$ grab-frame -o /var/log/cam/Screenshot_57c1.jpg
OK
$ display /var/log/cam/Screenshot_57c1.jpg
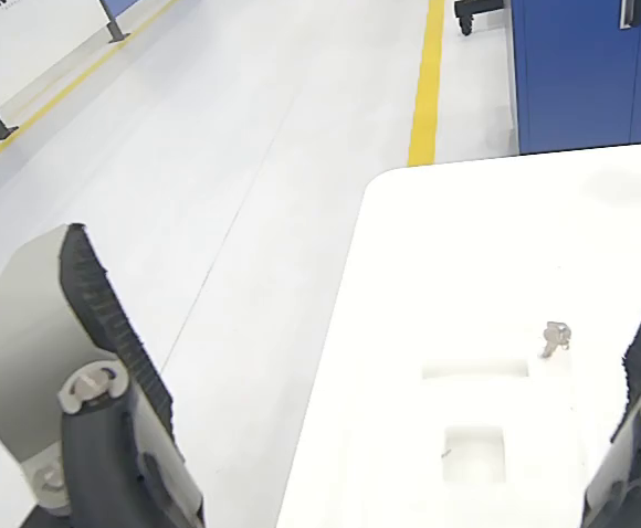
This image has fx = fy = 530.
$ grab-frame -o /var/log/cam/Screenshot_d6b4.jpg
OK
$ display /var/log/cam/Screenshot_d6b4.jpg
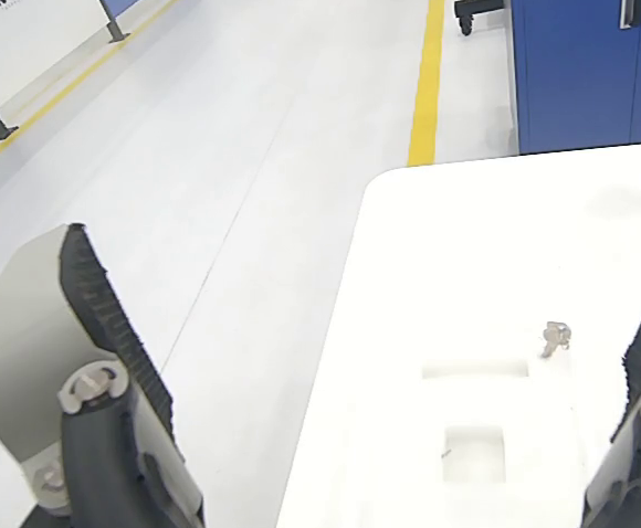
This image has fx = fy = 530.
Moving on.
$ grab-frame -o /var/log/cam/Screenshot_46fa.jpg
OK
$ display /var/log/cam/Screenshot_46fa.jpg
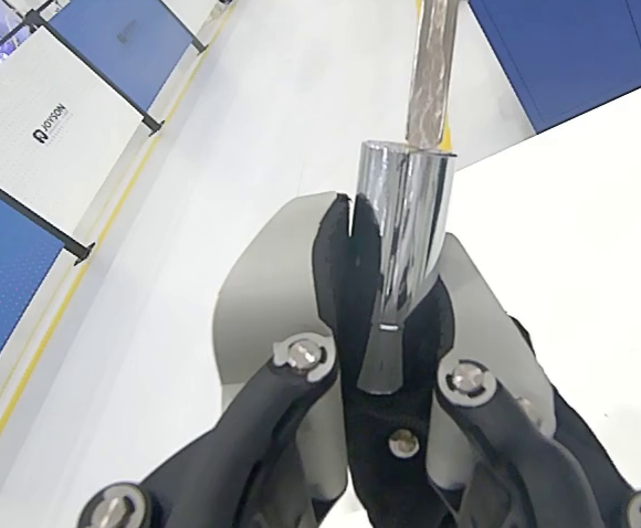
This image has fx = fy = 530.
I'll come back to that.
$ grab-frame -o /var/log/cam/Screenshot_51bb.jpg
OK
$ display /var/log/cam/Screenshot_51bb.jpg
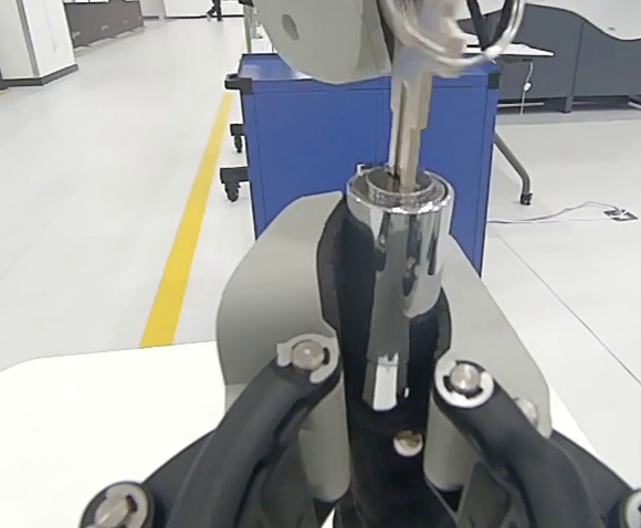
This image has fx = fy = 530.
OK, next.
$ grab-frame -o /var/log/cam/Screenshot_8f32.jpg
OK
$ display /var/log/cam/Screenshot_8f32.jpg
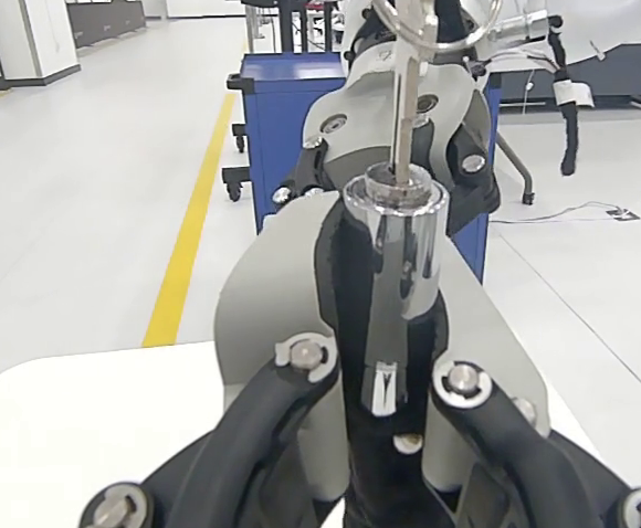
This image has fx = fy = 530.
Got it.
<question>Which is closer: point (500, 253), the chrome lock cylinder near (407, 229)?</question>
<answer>The chrome lock cylinder near (407, 229) is nearer.</answer>
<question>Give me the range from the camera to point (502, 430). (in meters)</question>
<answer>Looks like 0.08 meters.</answer>
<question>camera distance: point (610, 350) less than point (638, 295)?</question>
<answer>Yes.</answer>
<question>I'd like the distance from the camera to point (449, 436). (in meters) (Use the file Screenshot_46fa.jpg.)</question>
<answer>Its depth is about 0.09 meters.</answer>
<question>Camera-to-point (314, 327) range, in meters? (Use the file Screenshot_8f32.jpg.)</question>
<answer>The depth is 0.10 meters.</answer>
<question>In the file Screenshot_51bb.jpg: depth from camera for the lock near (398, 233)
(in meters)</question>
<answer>Looks like 0.10 meters.</answer>
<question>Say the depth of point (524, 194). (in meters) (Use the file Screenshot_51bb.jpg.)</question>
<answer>2.40 meters from the camera.</answer>
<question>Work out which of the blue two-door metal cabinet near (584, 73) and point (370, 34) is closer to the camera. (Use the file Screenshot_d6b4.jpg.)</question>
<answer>Closer: the blue two-door metal cabinet near (584, 73)</answer>
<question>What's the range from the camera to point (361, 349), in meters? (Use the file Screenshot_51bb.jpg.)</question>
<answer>Somewhere near 0.11 meters.</answer>
